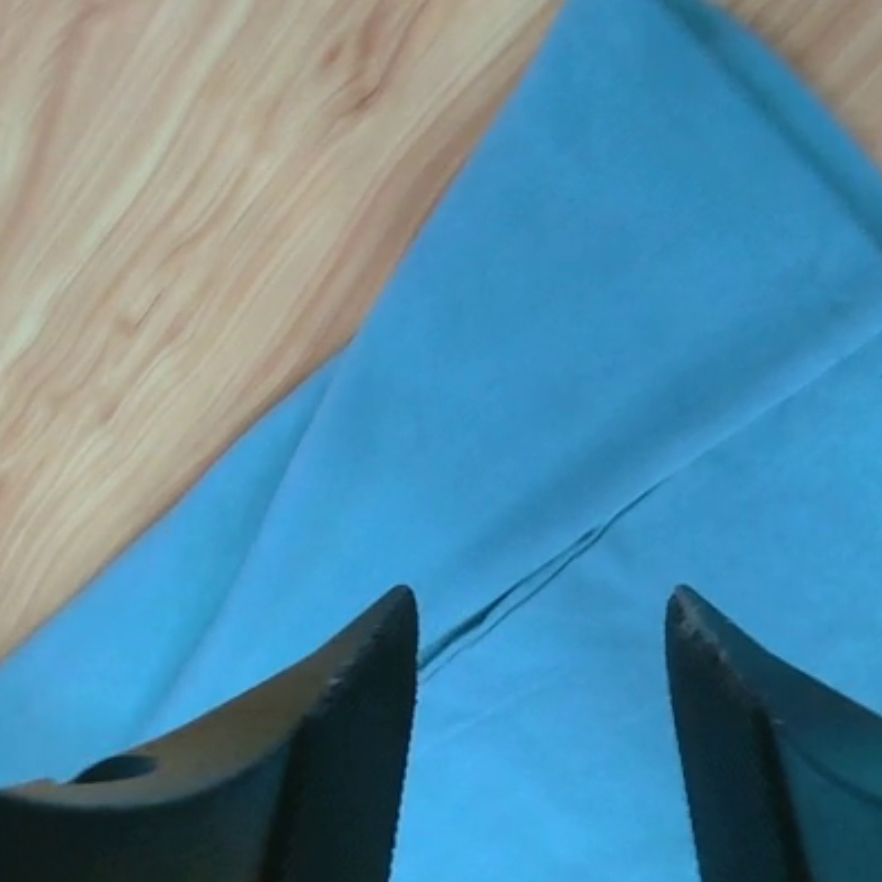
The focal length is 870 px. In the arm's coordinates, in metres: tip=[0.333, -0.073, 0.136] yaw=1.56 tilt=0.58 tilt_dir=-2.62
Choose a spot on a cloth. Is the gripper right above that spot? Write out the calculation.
Cloth: at (670, 351)
Where the gripper would land: (672, 418)
Error right in the picture ≈ -0.001 m
Error up in the picture ≈ 0.020 m
Picture right, in the arm's axes = (cos(yaw), sin(yaw)) = (cos(1.56), sin(1.56)) = (0.011, 1.000)
Picture up, in the arm's axes = (-sin(yaw), cos(yaw)) = (-1.000, 0.011)
Move = error right × picture right + error up × picture up = -0.001 × (0.011, 1.000) + 0.020 × (-1.000, 0.011) = (-0.020, -0.001) m
New position = tip + move = (0.333, -0.073) + (-0.020, -0.001) = (0.313, -0.074) m
Length of the move = √((-0.020)² + (-0.001)²) = 0.02002 m
Lined up (within 0.02 m)? 0.02002 ≥ 0.02, so no
